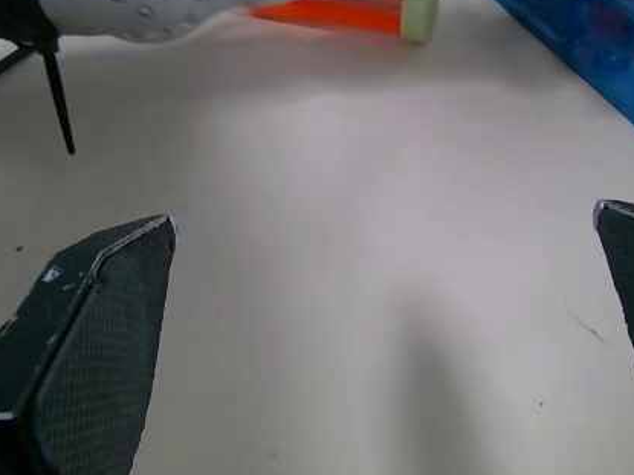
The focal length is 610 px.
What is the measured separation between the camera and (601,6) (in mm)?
263

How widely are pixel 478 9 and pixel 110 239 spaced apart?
0.967 ft

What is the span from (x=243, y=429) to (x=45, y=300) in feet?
0.378

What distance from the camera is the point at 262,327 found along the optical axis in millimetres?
194

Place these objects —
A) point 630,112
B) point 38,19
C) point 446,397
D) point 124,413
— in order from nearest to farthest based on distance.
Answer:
point 124,413
point 446,397
point 38,19
point 630,112

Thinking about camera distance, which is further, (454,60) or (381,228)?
(454,60)

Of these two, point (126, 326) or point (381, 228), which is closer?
point (126, 326)

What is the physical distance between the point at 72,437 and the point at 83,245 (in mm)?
25

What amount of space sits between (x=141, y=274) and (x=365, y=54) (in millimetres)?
236

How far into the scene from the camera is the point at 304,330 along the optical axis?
0.193 m

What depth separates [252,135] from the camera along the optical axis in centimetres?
25.6

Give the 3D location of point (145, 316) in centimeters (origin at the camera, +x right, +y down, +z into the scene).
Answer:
(-2.4, 1.1, 8.7)

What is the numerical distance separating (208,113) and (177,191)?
1.91 inches

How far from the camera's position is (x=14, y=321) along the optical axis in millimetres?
65

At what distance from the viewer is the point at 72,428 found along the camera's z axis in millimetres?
65

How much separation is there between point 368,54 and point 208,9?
0.331 ft

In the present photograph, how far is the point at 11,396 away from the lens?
0.058 m

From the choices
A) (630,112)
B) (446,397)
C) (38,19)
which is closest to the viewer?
(446,397)

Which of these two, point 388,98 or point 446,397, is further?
point 388,98

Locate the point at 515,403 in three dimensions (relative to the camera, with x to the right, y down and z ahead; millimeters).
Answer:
(57, 47, 174)

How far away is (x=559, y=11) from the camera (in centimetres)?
28.4

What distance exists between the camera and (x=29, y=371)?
6.0 cm

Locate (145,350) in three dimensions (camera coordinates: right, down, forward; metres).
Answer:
(-0.024, 0.016, 0.087)
